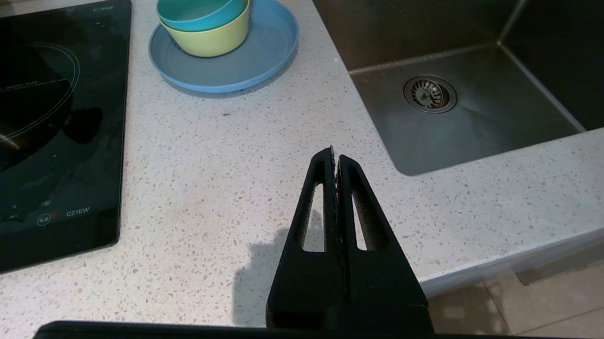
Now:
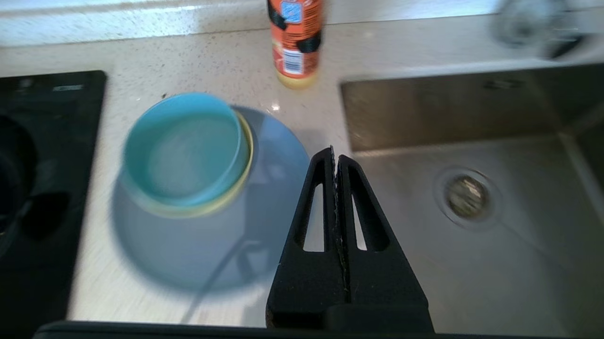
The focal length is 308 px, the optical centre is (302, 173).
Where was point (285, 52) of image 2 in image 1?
out of view
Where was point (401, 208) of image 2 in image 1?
[377, 107]
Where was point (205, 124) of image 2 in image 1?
out of view
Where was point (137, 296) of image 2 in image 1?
[173, 99]
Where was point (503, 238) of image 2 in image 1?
[465, 116]
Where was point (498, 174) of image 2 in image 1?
[452, 75]
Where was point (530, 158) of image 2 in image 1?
[476, 61]
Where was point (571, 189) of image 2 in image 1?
[513, 78]
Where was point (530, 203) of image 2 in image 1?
[482, 91]
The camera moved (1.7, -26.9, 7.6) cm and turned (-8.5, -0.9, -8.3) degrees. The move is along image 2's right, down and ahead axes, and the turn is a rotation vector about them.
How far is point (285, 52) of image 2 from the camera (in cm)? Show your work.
Same point in image 1: out of view, so can't triangulate
Depth by eye ≈ 32.0 cm
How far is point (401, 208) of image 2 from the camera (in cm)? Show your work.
Same point in image 1: (377, 107)
Lens distortion: small
Corrected for the turn = (377, 107) rotated by (8.5, 0.9, 8.3) degrees = (398, 70)
Shift in y = 70 - 208 = -138 px
Pixels from centre = 70 - 173 = -103 px
Depth = (focal length · move down - pixels from centre · move ahead) / shift = (308 · (-26.9) - (-103) · 7.6) / (-138) = (-8285.2 - (-782.8)) / (-138) = -7502.4 / (-138) = 54.4 cm
